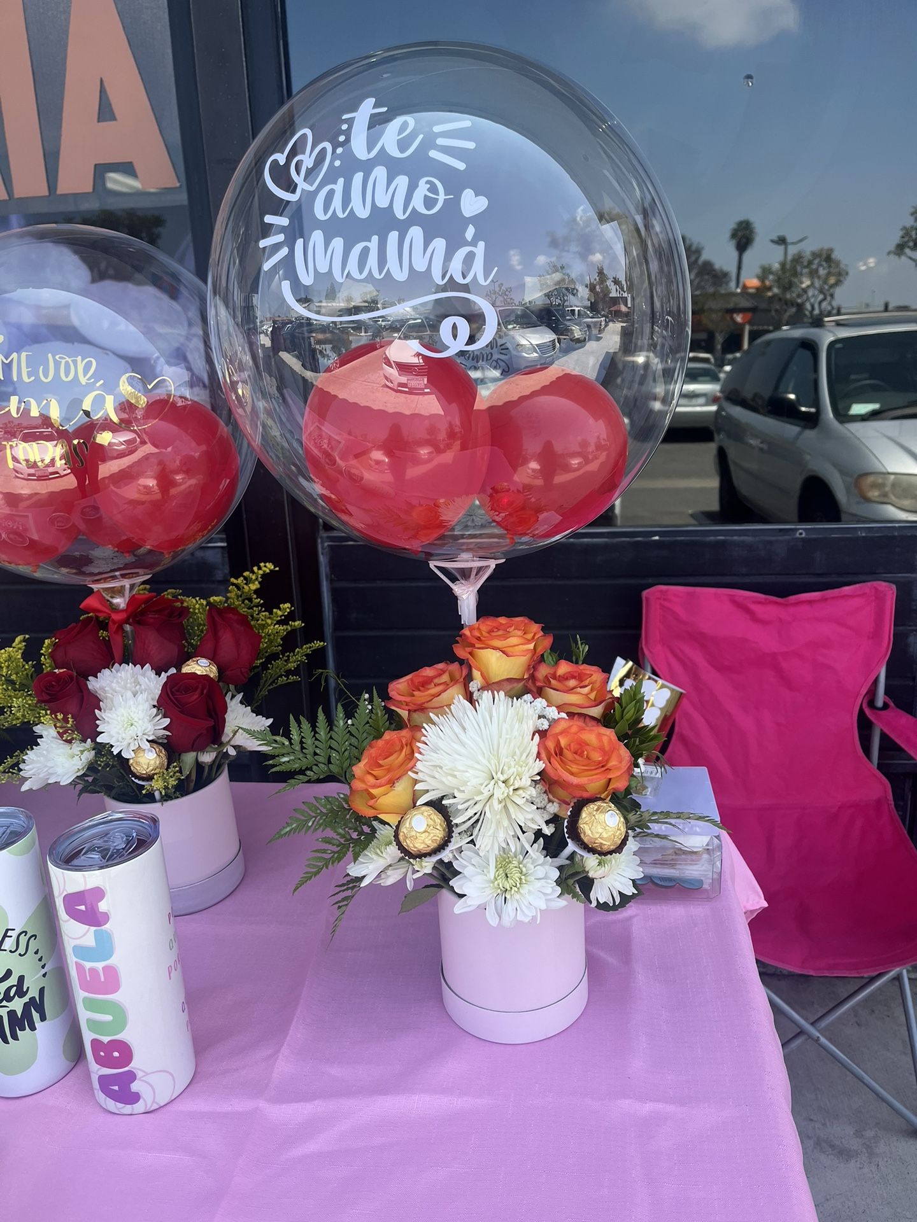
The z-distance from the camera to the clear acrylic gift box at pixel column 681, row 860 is 110.2 cm.
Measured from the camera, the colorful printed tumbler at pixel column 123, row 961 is 84.9 cm away.
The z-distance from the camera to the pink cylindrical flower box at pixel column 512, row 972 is 92.3 cm.
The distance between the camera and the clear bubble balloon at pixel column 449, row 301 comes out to 82.6 cm.
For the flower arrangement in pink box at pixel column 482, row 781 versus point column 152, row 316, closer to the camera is the flower arrangement in pink box at pixel column 482, row 781.
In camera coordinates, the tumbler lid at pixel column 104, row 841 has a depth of 87.9 cm.
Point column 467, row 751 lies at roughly 84.3 cm from the camera.
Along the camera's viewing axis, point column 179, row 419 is 106.0 cm out.
